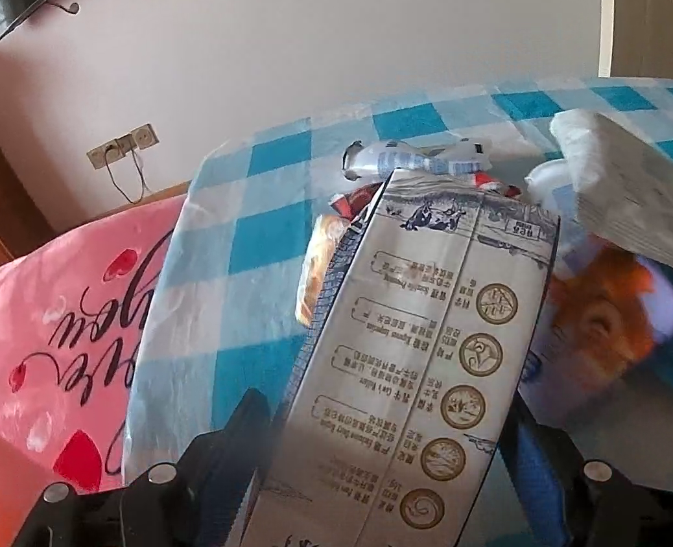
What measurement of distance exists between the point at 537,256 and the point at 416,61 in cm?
132.0

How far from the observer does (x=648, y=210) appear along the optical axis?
0.11 meters

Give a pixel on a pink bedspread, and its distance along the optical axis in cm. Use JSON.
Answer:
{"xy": [48, 335], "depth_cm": 43.0}

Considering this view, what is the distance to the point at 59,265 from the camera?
530 millimetres

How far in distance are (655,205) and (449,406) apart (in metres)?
0.11

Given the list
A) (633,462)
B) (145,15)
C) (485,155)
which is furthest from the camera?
(145,15)

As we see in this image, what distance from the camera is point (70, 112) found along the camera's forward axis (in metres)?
1.24

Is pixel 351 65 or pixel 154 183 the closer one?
pixel 351 65

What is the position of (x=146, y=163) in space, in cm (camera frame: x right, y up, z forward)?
(-78.2, 44.8, 144.9)

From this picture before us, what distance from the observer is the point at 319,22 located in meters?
1.09

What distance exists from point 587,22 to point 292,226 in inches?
57.49

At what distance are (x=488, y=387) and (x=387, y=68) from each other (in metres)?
1.34

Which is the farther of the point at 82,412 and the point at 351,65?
the point at 351,65

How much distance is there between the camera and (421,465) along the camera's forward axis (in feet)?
0.28

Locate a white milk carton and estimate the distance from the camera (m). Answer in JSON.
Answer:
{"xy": [419, 386], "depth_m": 0.094}

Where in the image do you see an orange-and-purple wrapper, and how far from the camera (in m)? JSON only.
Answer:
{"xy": [607, 335], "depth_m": 0.110}

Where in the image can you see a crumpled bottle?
[419, 159]

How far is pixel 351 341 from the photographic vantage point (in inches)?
4.02

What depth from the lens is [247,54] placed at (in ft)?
3.83

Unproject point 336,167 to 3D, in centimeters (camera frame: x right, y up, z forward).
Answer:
(-0.1, 8.0, 29.4)

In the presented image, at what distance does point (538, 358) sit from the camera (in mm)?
127
